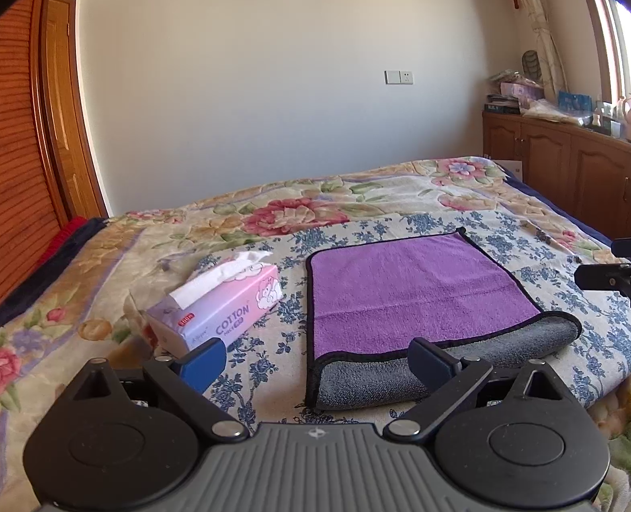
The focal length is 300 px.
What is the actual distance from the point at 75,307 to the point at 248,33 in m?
1.528

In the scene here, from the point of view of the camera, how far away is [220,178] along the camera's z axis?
1.610 m

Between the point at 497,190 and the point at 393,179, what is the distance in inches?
12.73

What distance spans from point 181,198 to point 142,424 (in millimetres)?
1791

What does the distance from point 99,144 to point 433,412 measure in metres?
2.031

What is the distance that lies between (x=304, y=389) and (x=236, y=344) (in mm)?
104

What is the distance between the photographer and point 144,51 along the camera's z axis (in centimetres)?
118.2

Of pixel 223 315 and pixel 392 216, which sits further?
pixel 392 216

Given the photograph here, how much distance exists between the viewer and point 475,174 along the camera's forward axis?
0.868 metres

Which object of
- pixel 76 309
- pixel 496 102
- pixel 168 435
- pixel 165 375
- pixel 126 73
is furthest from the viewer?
pixel 496 102

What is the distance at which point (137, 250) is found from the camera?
62.3 centimetres

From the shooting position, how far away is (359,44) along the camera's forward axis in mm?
1328

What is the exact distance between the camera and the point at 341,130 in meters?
1.558

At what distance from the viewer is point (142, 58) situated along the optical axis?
120.0 centimetres

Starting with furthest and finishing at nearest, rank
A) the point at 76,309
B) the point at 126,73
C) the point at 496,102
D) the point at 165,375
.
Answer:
the point at 496,102 → the point at 126,73 → the point at 76,309 → the point at 165,375

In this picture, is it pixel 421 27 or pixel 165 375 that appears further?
pixel 421 27

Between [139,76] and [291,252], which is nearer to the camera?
[291,252]

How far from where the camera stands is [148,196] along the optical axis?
1.593 meters

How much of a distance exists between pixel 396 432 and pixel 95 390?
9.4cm

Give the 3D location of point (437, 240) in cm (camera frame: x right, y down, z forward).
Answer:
(20.5, -2.7, 47.4)

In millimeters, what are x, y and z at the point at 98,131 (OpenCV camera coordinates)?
(-1316, -779, 1346)

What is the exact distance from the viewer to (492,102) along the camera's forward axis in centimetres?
142.8

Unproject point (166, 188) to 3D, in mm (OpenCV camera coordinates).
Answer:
(-878, -407, 1592)
